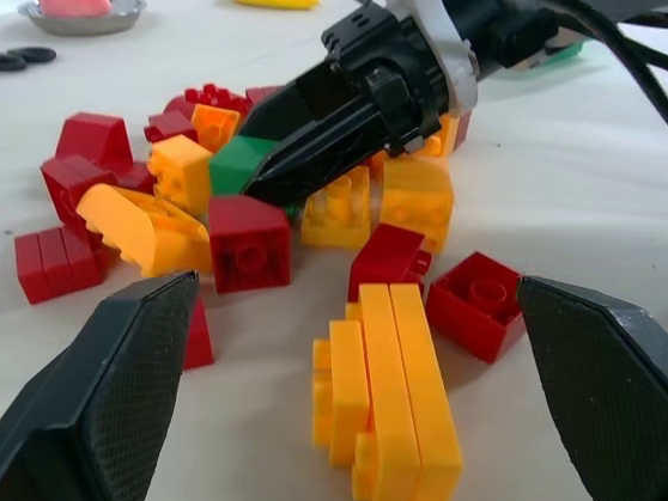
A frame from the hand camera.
[INFO] direct distance the green block at <240, 162>–the yellow brick at <389, 402> (cm): 14.4
[INFO] closer to viewer the point at <10, 231> vs the yellow brick at <389, 402>: yellow brick at <389, 402>
[INFO] the point at <153, 135> behind the point at <303, 261> (depth) (cm): 4.2
[INFO] the point at <508, 321> vs the green block at <240, 162> closest: point at <508, 321>
[INFO] 3D dist the point at <77, 421> to the point at <31, 7> (cm): 66.1
[INFO] 3D distance between the point at <10, 231> and the point at <508, 321> (cm): 23.9
